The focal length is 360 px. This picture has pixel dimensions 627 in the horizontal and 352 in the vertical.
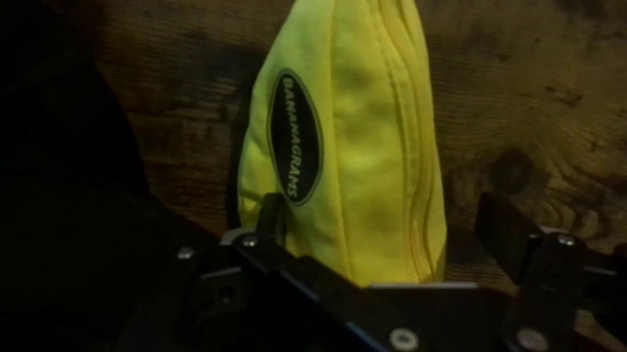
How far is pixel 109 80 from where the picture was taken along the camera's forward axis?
6.49 inches

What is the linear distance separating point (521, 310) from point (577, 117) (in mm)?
165

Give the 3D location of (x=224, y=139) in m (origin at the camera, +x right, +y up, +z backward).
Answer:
(-0.045, 0.019, -0.177)

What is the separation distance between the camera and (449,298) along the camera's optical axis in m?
0.089

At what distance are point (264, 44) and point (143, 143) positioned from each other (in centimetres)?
7.5

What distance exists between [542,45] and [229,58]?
15.8 cm

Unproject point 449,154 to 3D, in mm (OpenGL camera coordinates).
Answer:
(72, 12, -192)

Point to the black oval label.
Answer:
(295,137)

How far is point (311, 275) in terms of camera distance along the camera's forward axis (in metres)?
0.090

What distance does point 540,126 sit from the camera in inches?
7.63

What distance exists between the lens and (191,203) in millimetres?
181

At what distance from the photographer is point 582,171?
0.202m

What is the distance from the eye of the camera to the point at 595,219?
0.210 meters

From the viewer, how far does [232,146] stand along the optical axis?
17.8 centimetres

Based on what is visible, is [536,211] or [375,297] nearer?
[375,297]

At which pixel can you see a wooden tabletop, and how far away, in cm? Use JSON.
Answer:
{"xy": [529, 88], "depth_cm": 18.9}

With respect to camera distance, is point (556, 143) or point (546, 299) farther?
point (556, 143)

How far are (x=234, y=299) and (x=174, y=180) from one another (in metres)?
0.091

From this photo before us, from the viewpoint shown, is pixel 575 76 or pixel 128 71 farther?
pixel 575 76
